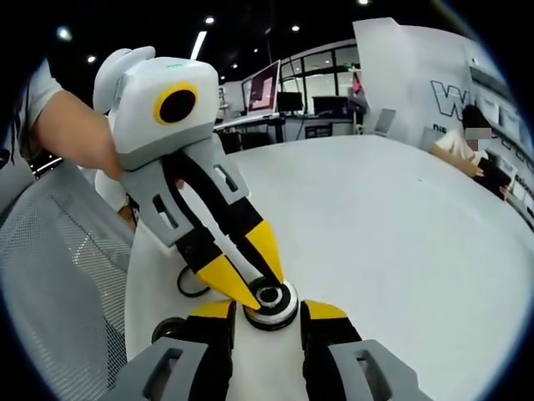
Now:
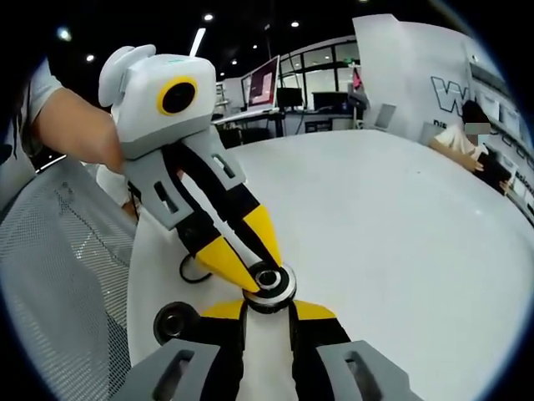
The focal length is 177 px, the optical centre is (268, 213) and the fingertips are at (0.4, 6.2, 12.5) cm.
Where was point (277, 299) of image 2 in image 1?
[278, 316]
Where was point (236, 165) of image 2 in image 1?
[239, 177]
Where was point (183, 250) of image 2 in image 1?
[182, 262]
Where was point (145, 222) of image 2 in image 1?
[143, 235]
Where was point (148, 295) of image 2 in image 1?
[146, 307]
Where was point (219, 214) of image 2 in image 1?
[220, 227]
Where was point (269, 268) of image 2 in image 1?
[270, 285]
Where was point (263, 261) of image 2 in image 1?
[264, 276]
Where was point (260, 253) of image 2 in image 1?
[262, 269]
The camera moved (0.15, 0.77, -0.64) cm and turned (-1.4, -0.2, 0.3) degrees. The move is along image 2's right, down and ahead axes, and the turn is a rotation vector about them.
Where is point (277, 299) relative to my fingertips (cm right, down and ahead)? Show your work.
Same point in image 1: (278, 316)
Lens distortion: too large to triangulate
Depth by eye ≈ 11.3 cm
Right of the camera ≈ 0.6 cm
Down from the camera ≈ 6.0 cm
Offset = (right, down, depth) - fingertips = (0.6, 6.0, 11.3) - (0.4, 6.2, 12.5) = (0.2, -0.2, -1.2) cm
Between the fingers? yes
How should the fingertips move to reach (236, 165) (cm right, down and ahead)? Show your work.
Same point in image 1: (239, 177)
Lens distortion: small
With the camera's turn undone = (239, 177) rotated by (1.4, 0.2, -0.3) degrees = (239, 173)
Disparity in y = 173 - 165 = 8 px, too small to triangulate
Depth by eye ≈ 13.1 cm
Right of the camera = (x - centre x) × depth / focal length = (236 - 268) × 13.1 / 177 = -2.4 cm
Down from the camera = (y - centre y) × depth / focal length = (165 - 213) × 13.1 / 177 = -3.6 cm
Offset = (right, down, depth) - fingertips = (-2.4, -3.6, 13.1) - (0.4, 6.2, 12.5) = (-2.8, -9.8, 0.6) cm
Between the fingers? no
